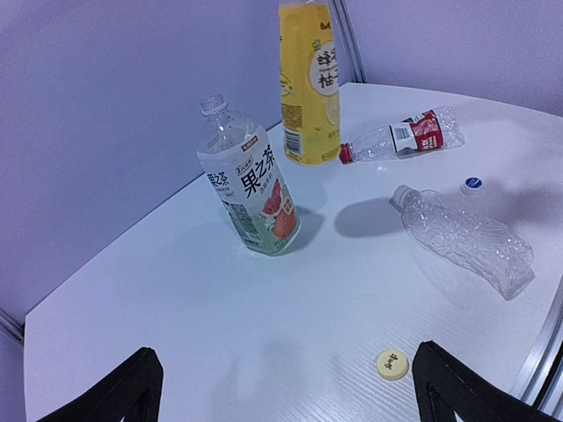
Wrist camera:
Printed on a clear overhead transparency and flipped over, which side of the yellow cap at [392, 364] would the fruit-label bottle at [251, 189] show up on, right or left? right
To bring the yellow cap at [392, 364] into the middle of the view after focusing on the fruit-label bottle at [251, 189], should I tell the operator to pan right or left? right
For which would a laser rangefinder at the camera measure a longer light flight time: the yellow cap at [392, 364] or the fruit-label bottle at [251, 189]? the fruit-label bottle
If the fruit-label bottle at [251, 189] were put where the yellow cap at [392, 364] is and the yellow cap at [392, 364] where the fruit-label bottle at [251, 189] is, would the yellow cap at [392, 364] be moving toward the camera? no
